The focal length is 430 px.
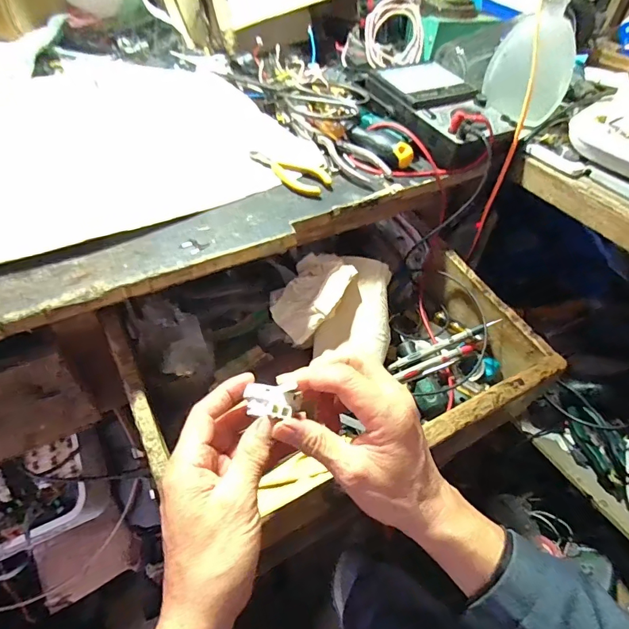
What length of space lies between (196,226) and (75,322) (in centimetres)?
15.5

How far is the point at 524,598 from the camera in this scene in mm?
283

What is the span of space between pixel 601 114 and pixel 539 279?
339mm

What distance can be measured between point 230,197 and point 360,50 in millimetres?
356

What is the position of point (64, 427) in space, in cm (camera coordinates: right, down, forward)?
(-26.5, 12.0, 45.8)

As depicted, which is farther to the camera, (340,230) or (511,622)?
(340,230)

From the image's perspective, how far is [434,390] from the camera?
1.545 ft

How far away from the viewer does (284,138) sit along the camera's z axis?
0.493 m

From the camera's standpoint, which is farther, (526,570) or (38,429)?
(38,429)

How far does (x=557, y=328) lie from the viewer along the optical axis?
778 mm

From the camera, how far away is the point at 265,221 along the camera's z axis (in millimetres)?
409

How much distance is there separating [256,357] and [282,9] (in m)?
0.460

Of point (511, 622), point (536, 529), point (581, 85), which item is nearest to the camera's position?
point (511, 622)

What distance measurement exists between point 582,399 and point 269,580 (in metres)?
0.654

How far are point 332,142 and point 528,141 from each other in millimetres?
232

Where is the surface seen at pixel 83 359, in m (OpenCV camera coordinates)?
(-0.246, 0.048, 0.461)

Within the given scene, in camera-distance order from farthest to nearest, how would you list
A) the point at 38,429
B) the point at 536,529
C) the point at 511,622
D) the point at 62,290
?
1. the point at 536,529
2. the point at 38,429
3. the point at 62,290
4. the point at 511,622

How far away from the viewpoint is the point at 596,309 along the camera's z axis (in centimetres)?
73.3

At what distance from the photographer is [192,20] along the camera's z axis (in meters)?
0.616

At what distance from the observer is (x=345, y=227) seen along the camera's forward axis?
0.516 metres

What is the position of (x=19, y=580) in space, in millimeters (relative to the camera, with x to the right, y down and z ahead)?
(-500, 450, 732)

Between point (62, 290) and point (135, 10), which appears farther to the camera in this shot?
point (135, 10)

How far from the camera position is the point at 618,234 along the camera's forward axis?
17.65 inches
